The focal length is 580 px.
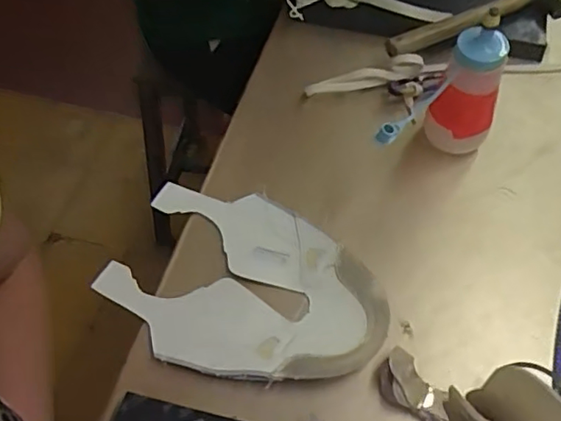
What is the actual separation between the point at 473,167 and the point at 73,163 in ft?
3.746

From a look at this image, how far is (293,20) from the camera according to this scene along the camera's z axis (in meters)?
0.703

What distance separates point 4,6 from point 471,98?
0.933 metres

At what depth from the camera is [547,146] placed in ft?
1.972

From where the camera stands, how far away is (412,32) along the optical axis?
650 millimetres

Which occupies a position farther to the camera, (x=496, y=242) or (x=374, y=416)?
(x=496, y=242)

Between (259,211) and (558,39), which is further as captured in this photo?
(558,39)

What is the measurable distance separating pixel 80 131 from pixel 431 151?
1.135m

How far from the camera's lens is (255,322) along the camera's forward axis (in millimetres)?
505

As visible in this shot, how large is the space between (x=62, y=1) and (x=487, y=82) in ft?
2.449

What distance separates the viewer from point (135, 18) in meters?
0.860

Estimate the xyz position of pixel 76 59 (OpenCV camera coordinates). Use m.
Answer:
(-0.377, -0.279, 1.076)

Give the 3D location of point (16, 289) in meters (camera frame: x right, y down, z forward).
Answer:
(-0.199, 0.060, 0.437)

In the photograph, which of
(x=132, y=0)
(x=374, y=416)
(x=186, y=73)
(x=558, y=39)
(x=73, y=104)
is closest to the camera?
(x=374, y=416)

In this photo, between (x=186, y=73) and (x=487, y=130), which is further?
(x=186, y=73)

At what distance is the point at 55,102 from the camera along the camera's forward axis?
4.952 ft

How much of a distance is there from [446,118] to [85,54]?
0.735 meters

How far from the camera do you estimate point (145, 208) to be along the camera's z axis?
1.364m

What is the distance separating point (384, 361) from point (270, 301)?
112 millimetres

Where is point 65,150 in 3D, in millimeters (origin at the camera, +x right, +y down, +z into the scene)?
(-550, -153, 1485)

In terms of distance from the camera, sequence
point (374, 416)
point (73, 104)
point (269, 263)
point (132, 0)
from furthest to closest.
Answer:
1. point (73, 104)
2. point (132, 0)
3. point (269, 263)
4. point (374, 416)

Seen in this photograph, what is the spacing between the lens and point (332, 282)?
0.524 m

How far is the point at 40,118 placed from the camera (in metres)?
1.496
